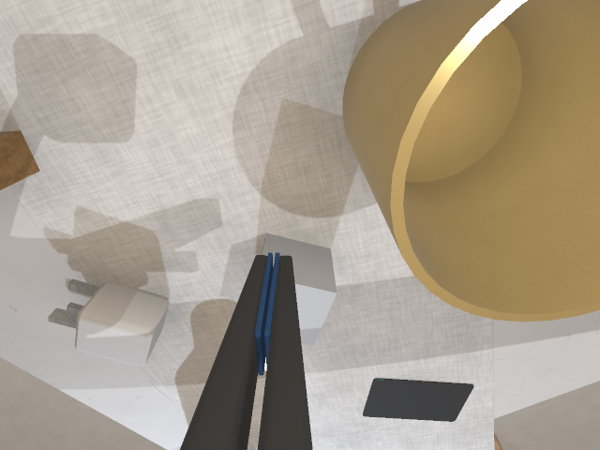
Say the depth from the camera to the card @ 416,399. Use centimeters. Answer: 28.4
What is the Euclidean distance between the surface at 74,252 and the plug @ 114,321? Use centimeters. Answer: 5.5
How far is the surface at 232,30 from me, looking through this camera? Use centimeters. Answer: 15.0
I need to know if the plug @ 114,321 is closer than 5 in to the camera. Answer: no
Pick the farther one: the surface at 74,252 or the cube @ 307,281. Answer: surface at 74,252
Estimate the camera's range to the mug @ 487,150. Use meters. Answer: 0.173
